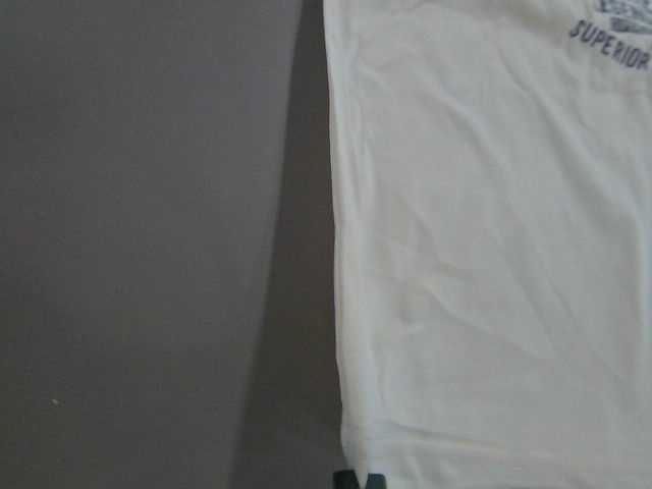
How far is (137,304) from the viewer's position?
195 millimetres

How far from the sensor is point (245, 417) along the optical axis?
198 mm

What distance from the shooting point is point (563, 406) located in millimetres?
228

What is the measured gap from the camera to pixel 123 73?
20.8cm

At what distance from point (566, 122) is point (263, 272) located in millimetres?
179

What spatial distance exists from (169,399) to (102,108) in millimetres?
126

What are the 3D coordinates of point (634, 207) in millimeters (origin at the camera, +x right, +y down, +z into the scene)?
(163, -21, 250)

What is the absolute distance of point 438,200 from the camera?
0.230m

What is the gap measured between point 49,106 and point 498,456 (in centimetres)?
24.9

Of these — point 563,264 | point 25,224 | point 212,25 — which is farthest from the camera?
point 563,264

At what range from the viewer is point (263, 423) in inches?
7.82

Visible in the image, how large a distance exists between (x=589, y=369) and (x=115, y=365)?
22.0 cm

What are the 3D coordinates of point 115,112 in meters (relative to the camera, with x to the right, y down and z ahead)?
(-0.091, -0.058, 0.204)

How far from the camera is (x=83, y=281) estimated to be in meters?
0.191

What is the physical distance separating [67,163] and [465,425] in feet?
0.676

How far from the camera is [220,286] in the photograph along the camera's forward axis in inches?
7.99

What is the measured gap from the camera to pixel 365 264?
21.6 cm

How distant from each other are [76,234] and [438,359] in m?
0.165

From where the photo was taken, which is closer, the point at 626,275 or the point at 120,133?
the point at 120,133

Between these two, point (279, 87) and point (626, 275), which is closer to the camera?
point (279, 87)

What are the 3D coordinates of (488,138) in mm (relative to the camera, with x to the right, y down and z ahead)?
(83, -56, 243)

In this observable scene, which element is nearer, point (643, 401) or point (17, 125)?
point (17, 125)

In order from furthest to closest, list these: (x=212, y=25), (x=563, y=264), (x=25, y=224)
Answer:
(x=563, y=264), (x=212, y=25), (x=25, y=224)
